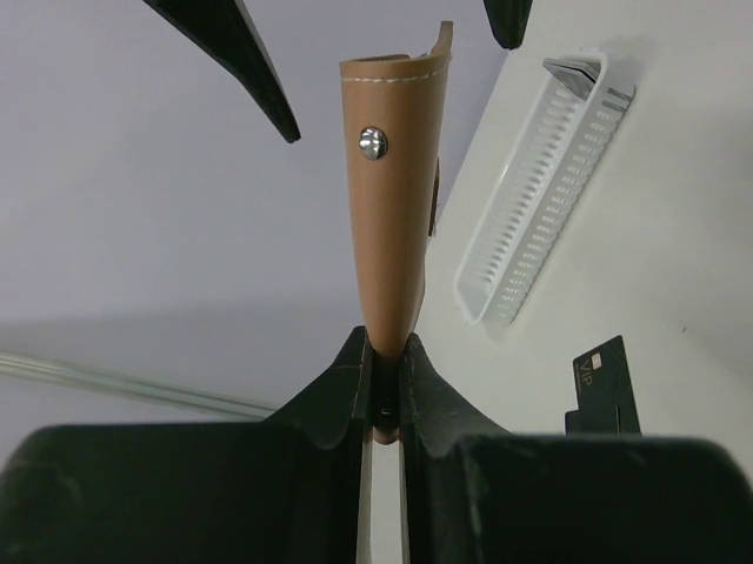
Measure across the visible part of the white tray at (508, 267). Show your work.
Physical size ≈ 27.1 cm
Edges: (463, 315), (603, 54)
Size in the image = √((603 − 463)² + (315 − 54)²) = 296 px
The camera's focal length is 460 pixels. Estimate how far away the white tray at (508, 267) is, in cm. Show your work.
Distance = focal length × physical size ÷ size in the image = 460 × 27.1 ÷ 296 = 42.1 cm
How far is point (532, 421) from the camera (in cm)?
39.9
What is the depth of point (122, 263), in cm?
78.4
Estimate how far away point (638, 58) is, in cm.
38.8
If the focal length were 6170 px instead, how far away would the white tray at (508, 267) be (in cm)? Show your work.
Distance = focal length × physical size ÷ size in the image = 6170 × 27.1 ÷ 296 = 564.9 cm
